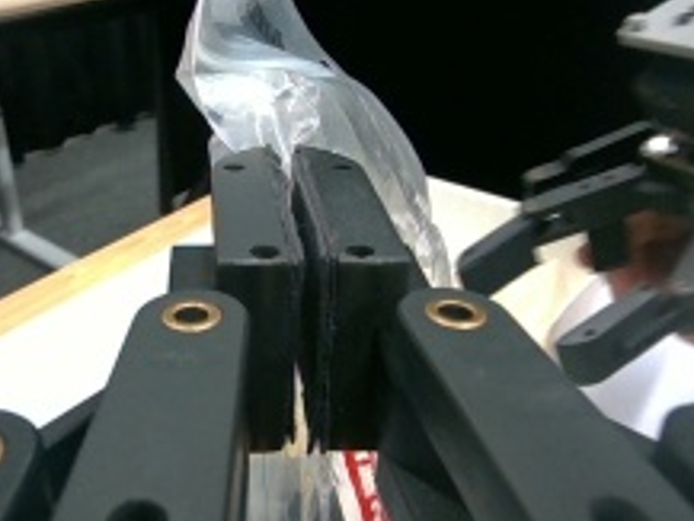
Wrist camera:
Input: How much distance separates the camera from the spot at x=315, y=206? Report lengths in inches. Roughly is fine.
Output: Around 4 inches
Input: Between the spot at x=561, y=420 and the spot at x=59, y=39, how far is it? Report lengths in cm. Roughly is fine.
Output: Around 272 centimeters
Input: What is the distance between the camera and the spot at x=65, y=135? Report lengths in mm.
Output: Around 2596 millimeters
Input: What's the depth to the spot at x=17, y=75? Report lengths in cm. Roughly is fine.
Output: Around 232 centimeters
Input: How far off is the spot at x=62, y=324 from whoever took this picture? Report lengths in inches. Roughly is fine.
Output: Around 21 inches
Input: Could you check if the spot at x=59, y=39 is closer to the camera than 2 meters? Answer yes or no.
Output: No
